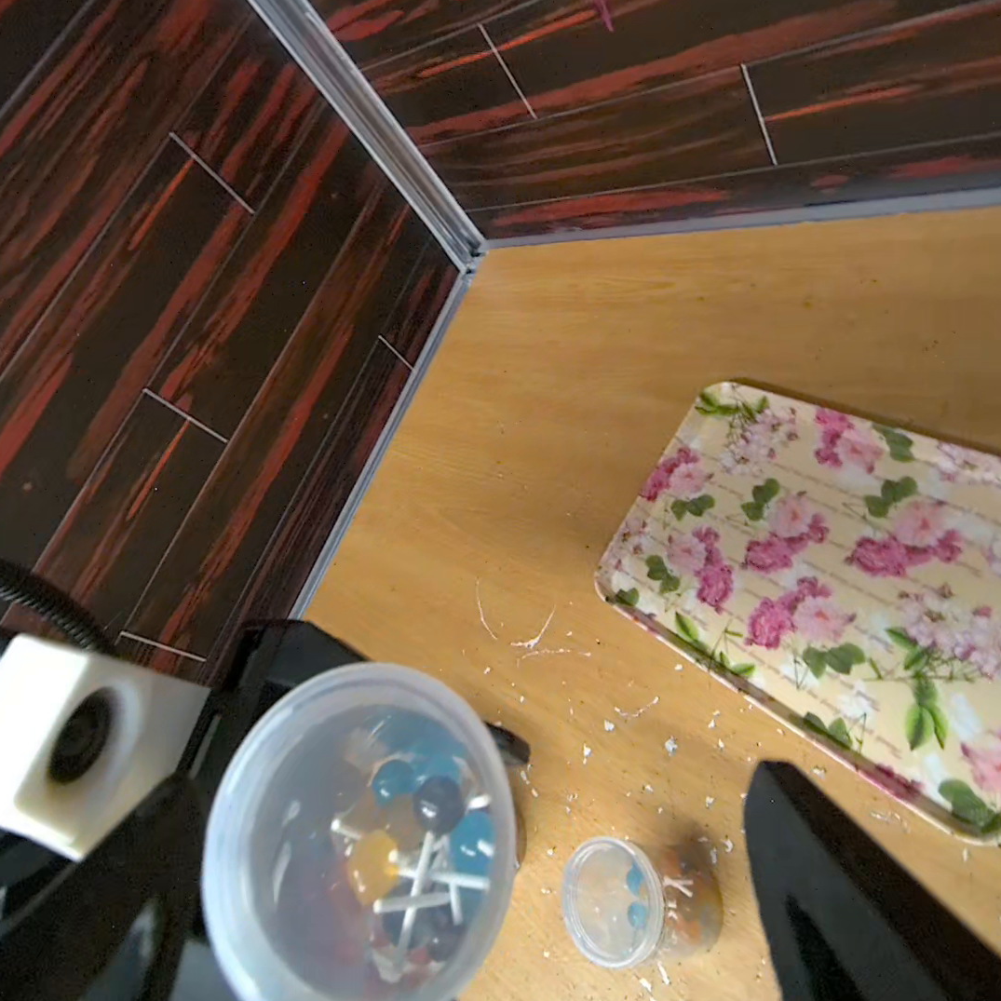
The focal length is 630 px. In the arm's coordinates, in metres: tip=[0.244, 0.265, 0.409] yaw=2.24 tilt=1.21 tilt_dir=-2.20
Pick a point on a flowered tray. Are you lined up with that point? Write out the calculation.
Flowered tray: at (890, 577)
Going straight down, the gripper lands at: (866, 926)
Gap right in the image ≈ 0.077 m
Gap up in the image ≈ 0.178 m
Image right, in the arm's axes = (cos(yaw), sin(yaw)) = (cos(2.24), sin(2.24)) = (-0.620, 0.784)
Image up, in the arm's axes = (-sin(yaw), cos(yaw)) = (-0.784, -0.620)
Move = gap right * image right + gap up * image up = 0.077 * (-0.620, 0.784) + 0.178 * (-0.784, -0.620) = (-0.187, -0.050) m
Goal = tip + move = (0.244, 0.265) + (-0.187, -0.050) = (0.057, 0.215) m
Distance to move = sqrt((-0.187)^2 + (-0.050)^2) = 0.194 m
Lined up (within 0.02 m)? 0.194 >= 0.02, so no
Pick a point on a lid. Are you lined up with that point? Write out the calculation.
Lid: at (611, 884)
Going straight down, the gripper lands at: (866, 926)
Gap right in the image ≈ -0.103 m
Gap up in the image ≈ 0.015 m
Image right, in the arm's axes = (cos(yaw), sin(yaw)) = (cos(2.24), sin(2.24)) = (-0.620, 0.784)
Image up, in the arm's axes = (-sin(yaw), cos(yaw)) = (-0.784, -0.620)
Move = gap right * image right + gap up * image up = -0.103 * (-0.620, 0.784) + 0.015 * (-0.784, -0.620) = (0.052, -0.090) m
Goal = tip + move = (0.244, 0.265) + (0.052, -0.090) = (0.296, 0.175) m
Distance to move = sqrt(0.052^2 + (-0.090)^2) = 0.104 m
Lined up (within 0.02 m)? 0.104 >= 0.02, so no
